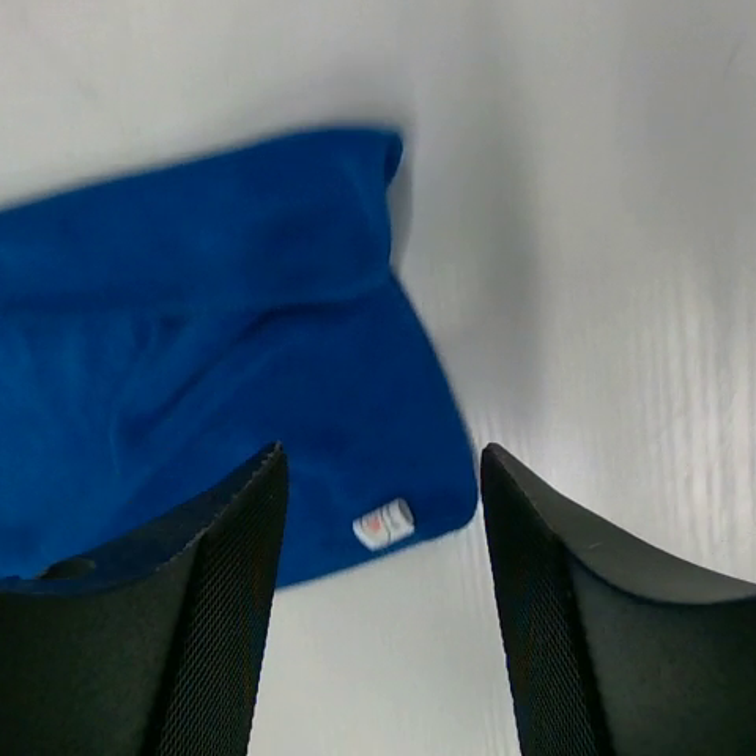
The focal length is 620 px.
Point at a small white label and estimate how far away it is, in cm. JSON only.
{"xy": [385, 523], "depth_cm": 25.4}
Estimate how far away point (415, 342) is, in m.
0.243
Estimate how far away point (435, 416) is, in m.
0.245
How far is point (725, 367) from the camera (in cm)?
21.2
